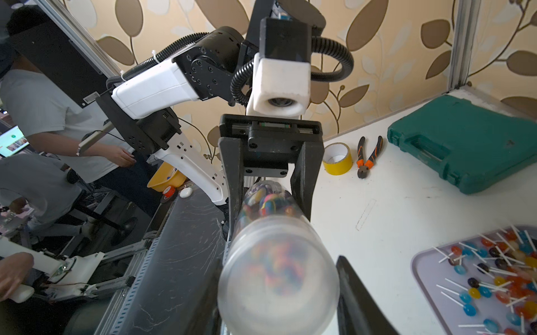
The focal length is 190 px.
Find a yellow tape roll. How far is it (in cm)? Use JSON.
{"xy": [336, 158], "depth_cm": 60.7}
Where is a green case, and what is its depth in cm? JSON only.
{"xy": [476, 144], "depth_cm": 39.7}
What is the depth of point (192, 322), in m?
0.06
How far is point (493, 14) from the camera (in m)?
0.46
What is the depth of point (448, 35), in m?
0.56
